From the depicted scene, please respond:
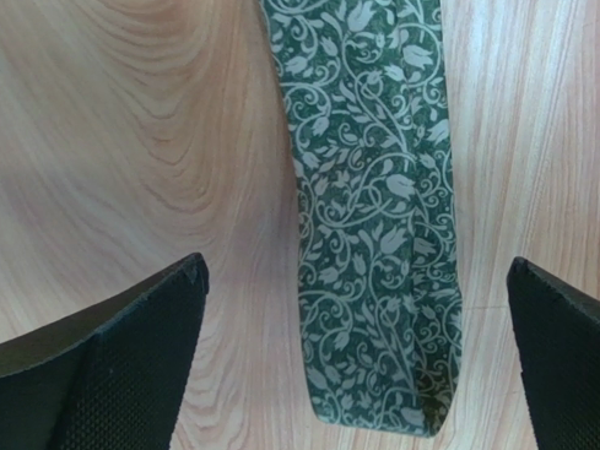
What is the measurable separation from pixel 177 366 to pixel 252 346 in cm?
6.6

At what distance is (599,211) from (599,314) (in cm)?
9.0

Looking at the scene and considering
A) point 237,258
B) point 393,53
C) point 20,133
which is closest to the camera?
point 393,53

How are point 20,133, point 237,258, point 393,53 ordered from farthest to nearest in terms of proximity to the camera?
point 237,258 → point 20,133 → point 393,53

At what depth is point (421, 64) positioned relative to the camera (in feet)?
0.438

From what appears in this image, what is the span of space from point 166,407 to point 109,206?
0.066 meters

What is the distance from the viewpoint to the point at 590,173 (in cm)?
16.4

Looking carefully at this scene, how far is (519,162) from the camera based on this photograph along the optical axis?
0.161 meters

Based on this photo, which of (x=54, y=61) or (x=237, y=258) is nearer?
(x=54, y=61)

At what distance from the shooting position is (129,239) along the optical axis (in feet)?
0.554

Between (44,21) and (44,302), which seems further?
(44,302)

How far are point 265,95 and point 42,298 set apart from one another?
0.098m

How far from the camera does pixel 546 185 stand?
16.5cm

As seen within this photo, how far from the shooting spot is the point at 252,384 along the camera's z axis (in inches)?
8.04

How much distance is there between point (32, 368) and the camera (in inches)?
3.09

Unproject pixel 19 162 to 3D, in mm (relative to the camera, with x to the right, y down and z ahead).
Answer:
(-77, -17, 154)

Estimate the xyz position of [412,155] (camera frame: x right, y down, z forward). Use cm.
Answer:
(2.9, -1.8, 13.5)

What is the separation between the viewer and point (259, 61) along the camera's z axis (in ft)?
0.466

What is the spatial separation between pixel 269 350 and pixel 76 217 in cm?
7.9

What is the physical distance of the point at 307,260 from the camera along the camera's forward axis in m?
0.147

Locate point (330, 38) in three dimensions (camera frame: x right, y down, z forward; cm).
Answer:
(0.8, -4.6, 12.9)

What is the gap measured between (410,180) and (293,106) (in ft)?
0.121

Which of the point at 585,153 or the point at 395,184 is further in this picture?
the point at 585,153
